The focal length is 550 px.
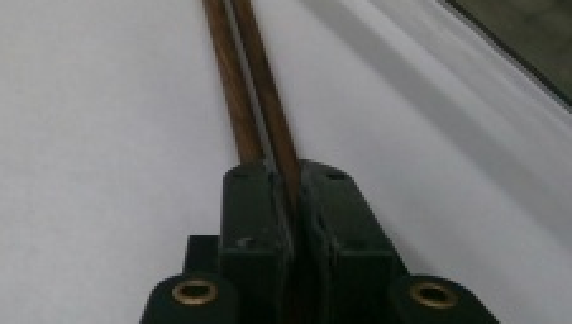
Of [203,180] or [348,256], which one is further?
[203,180]

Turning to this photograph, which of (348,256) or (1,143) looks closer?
(348,256)

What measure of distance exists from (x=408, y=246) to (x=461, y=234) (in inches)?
0.49

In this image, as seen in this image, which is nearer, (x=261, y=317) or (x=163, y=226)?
(x=261, y=317)

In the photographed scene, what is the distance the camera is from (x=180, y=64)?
142mm

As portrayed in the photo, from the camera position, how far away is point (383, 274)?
72mm

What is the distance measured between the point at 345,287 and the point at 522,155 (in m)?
0.082

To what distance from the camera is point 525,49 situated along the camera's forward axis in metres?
0.144

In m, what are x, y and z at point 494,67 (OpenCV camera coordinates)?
(0.053, -0.024, 0.148)

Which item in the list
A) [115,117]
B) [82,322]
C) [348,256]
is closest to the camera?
[348,256]

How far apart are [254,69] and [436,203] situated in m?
0.054

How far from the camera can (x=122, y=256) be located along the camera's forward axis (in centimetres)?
12.0

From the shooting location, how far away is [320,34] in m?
0.150

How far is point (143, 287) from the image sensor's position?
11.7cm

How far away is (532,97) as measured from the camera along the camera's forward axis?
14.5 cm

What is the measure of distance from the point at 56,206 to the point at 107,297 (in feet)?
0.084

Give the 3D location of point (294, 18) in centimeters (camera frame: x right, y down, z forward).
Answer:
(0.2, -3.9, 15.1)

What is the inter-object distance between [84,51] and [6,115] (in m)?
0.026

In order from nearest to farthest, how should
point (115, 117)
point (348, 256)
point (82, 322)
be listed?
1. point (348, 256)
2. point (82, 322)
3. point (115, 117)

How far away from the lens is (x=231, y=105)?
132mm

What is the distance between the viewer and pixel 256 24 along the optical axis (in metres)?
0.149

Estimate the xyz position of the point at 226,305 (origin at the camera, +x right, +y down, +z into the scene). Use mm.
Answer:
(-7, 17, 65)
